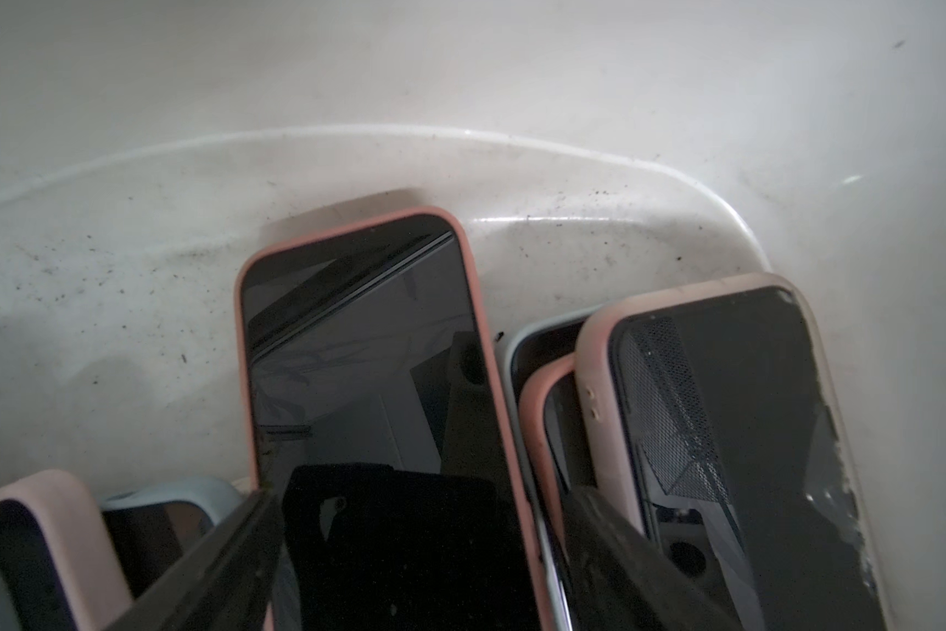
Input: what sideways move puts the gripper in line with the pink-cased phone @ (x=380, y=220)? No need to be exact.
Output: Left 1 cm
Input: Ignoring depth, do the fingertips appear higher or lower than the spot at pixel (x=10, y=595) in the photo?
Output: Higher
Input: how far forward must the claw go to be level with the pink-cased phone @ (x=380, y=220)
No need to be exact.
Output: 4 cm
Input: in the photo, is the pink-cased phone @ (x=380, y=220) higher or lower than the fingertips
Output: Higher
